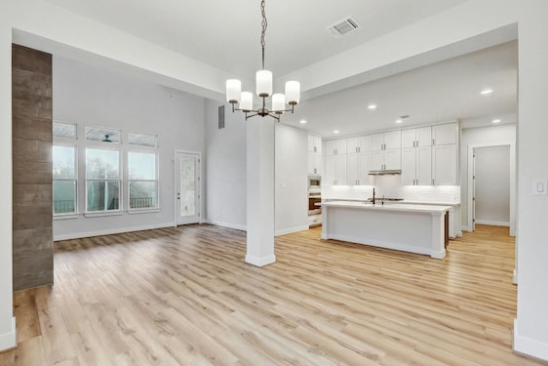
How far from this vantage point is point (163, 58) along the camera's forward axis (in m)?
3.12

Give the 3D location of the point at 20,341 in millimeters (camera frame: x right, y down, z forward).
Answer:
(-2168, 1355, 2164)

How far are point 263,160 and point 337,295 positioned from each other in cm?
225

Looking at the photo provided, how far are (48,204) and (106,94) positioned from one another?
4.42 m

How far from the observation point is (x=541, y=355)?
1.92 meters

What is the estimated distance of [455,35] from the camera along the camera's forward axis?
7.94 feet

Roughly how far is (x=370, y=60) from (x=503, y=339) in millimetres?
2954

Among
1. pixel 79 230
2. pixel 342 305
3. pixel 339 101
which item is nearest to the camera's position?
pixel 342 305

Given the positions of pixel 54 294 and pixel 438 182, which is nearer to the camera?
pixel 54 294

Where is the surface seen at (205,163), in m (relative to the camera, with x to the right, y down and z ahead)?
(-2.34, -0.65, 8.79)

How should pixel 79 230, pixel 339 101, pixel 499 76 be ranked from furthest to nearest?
1. pixel 79 230
2. pixel 339 101
3. pixel 499 76

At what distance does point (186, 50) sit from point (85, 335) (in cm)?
317

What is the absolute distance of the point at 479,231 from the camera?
277 inches

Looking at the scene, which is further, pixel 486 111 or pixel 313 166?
pixel 313 166

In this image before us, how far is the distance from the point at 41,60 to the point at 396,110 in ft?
20.0

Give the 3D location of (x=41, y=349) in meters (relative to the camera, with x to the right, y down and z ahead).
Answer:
(-1.89, 1.35, 2.05)

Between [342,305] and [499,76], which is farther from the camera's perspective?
[499,76]

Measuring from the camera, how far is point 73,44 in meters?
2.48

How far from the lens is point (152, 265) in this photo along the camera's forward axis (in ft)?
13.7

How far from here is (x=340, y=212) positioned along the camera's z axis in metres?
5.98

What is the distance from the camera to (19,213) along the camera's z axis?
3269 millimetres

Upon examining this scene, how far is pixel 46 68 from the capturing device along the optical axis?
3.47 meters

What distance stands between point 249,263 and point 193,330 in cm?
200
